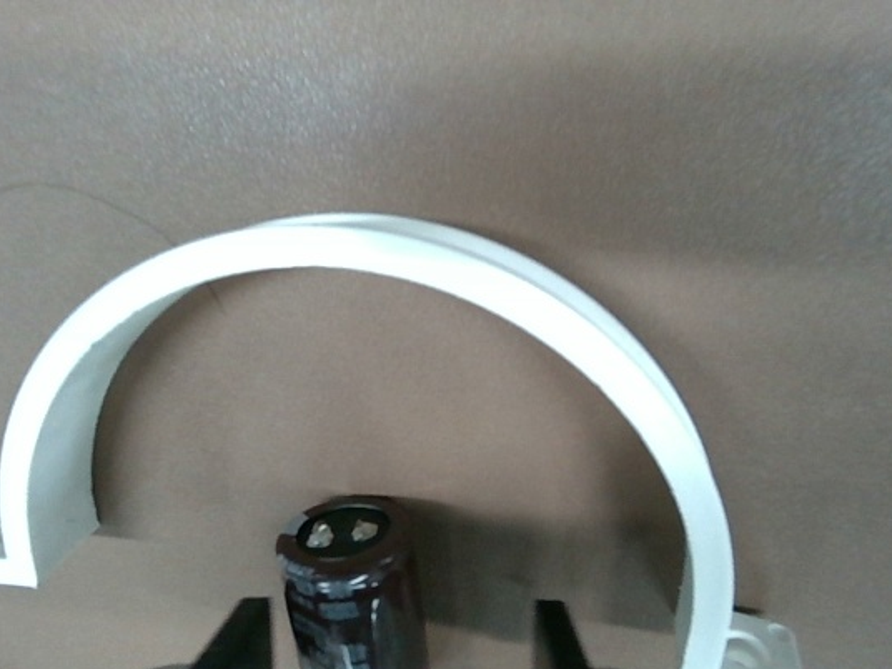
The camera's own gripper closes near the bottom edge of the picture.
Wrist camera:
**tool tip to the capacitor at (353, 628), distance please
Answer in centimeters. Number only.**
3.4

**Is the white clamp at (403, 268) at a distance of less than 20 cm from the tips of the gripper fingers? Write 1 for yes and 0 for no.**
1

